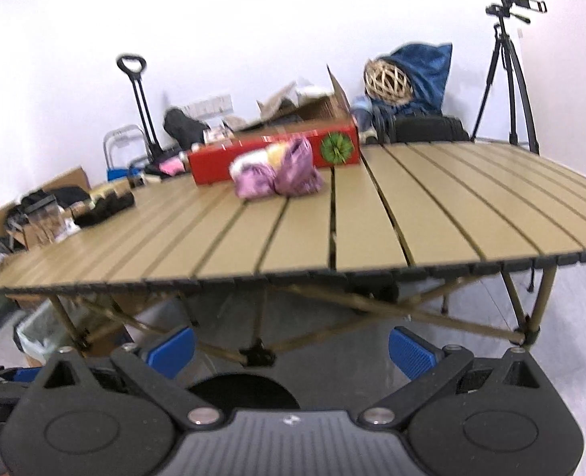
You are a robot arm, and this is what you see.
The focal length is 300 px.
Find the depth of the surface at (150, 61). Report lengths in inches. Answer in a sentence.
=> It's about 45.4in away.
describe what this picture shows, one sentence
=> A gripper with blue-padded fingers faces a slatted tan table that has a red box, a pink, white and yellow bundle and other clutter on it, with a tripod standing behind near a white wall.
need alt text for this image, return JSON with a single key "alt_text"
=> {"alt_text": "Slatted tan folding table with a red box and assorted items on top, seen from a gripper camera with two blue-padded fingers in the foreground"}
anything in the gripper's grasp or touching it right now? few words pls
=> Nothing, it's empty
